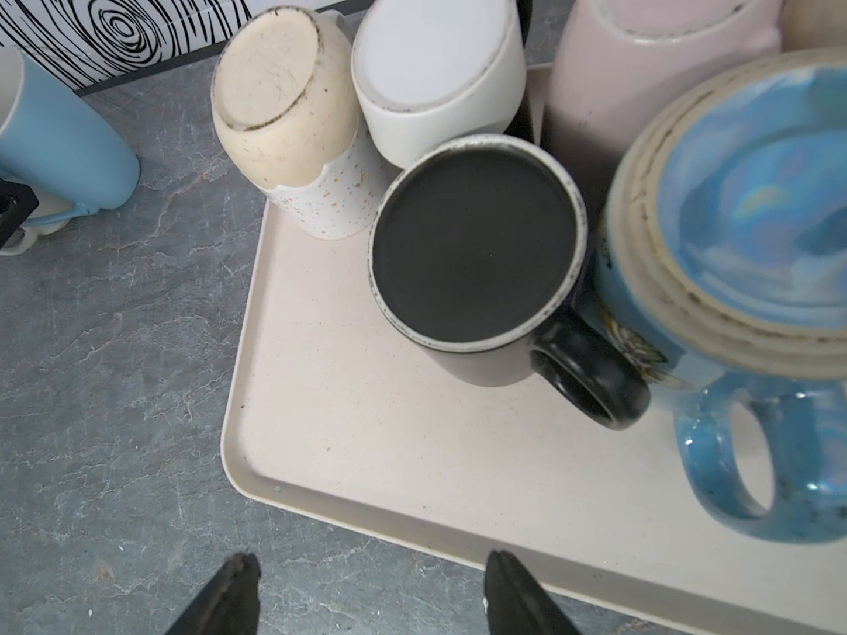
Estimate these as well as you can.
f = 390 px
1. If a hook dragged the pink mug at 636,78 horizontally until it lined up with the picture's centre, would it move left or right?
Left
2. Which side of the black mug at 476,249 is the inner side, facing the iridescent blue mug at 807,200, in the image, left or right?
Right
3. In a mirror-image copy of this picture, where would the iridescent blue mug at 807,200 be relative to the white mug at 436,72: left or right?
Left
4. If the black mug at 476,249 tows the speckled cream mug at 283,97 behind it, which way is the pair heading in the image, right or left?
Right
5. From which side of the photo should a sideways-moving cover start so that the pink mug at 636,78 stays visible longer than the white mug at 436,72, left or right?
Left
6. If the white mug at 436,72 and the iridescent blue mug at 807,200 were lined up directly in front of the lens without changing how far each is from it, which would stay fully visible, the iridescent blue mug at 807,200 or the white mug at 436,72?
The iridescent blue mug
